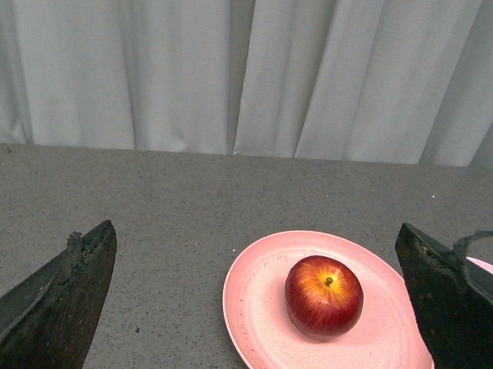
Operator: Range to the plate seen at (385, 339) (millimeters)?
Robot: 366mm
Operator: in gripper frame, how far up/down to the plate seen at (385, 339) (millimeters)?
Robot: down by 276mm
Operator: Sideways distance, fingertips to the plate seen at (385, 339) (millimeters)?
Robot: right by 169mm
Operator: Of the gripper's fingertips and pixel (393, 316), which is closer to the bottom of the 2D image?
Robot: pixel (393, 316)
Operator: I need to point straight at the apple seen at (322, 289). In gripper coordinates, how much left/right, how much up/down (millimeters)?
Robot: right by 92mm, down by 205mm
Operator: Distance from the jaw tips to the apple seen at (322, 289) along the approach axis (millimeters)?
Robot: 155mm
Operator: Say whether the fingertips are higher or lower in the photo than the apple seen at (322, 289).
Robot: higher
